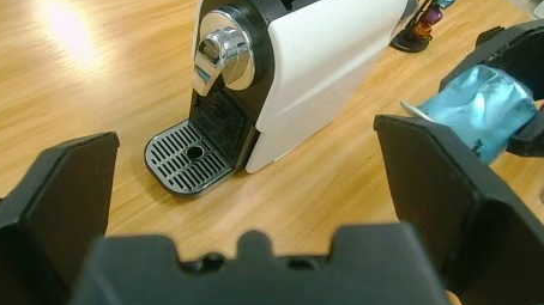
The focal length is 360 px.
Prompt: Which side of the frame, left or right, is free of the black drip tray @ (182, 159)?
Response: right

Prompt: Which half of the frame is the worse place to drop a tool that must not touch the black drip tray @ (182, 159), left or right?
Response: left

